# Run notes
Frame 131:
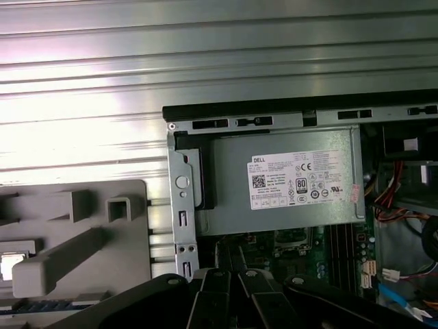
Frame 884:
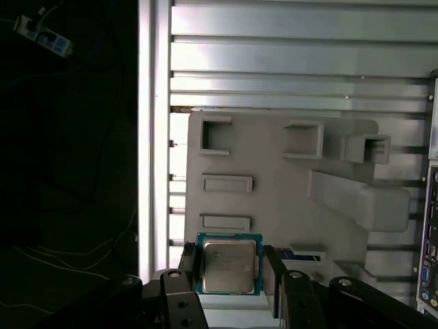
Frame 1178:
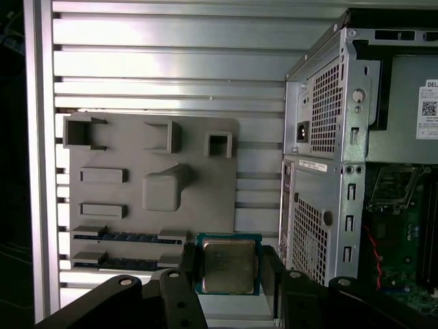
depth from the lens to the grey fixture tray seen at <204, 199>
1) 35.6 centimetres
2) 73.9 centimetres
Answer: 1) 35.6 centimetres
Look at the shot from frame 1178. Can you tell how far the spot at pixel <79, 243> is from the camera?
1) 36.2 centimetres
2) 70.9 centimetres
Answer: 1) 36.2 centimetres
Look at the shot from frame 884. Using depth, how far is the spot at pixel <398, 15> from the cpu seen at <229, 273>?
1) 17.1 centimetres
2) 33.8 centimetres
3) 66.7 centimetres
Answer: 2) 33.8 centimetres
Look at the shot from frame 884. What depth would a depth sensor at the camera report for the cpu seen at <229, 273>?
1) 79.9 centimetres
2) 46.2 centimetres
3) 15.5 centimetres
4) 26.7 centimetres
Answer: 3) 15.5 centimetres
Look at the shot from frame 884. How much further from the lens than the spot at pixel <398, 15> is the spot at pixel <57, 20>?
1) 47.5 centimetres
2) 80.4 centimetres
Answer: 2) 80.4 centimetres
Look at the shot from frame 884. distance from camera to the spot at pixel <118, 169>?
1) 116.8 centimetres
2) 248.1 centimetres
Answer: 1) 116.8 centimetres
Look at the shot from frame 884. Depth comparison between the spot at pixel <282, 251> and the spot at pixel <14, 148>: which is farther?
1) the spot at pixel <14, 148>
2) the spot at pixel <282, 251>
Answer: 1) the spot at pixel <14, 148>
